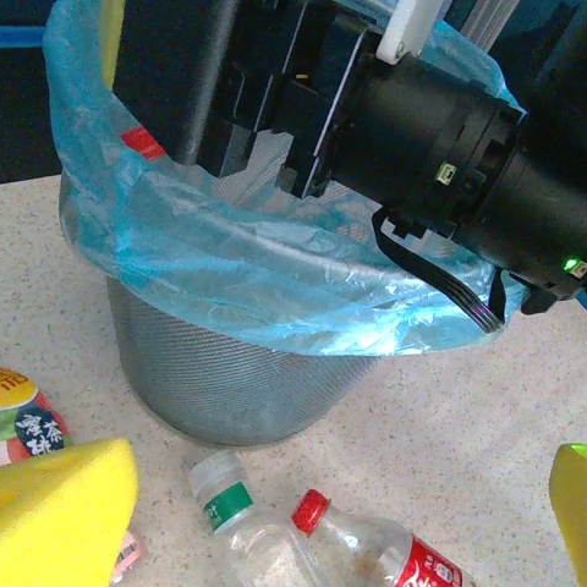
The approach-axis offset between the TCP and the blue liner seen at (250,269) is 8.9 cm.
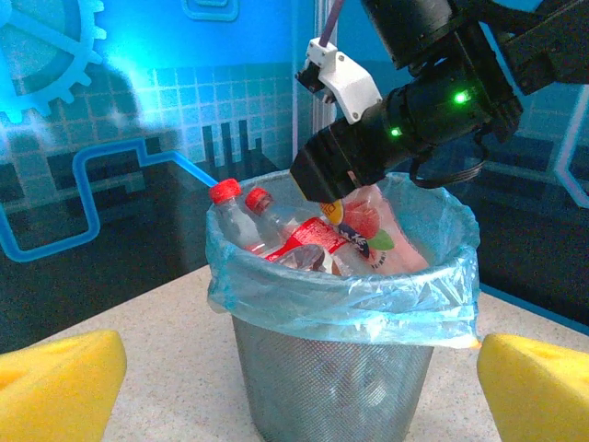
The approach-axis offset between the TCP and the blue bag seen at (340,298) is 13.4 cm.
